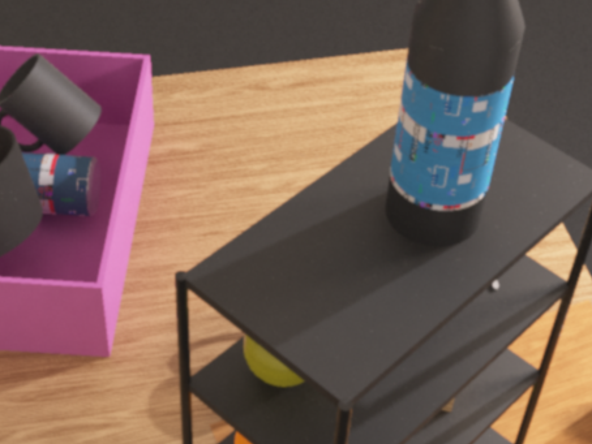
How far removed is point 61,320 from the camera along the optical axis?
1.291 meters

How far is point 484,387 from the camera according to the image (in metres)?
1.152

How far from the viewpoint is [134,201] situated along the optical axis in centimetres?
146.7

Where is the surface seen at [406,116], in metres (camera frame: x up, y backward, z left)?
(0.076, -0.850, -0.079)

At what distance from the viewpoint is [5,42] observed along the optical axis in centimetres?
273.8

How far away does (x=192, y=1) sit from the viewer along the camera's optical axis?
2.880m

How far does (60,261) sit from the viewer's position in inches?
56.23

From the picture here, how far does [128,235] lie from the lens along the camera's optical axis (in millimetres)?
1427

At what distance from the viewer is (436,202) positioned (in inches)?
34.67

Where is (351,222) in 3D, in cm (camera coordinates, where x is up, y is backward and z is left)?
(0.0, -92.9, -4.4)

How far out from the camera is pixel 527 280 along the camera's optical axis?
1.074 metres

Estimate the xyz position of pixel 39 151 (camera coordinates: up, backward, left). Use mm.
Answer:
(94, -1562, 340)

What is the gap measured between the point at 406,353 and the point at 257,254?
0.141 metres
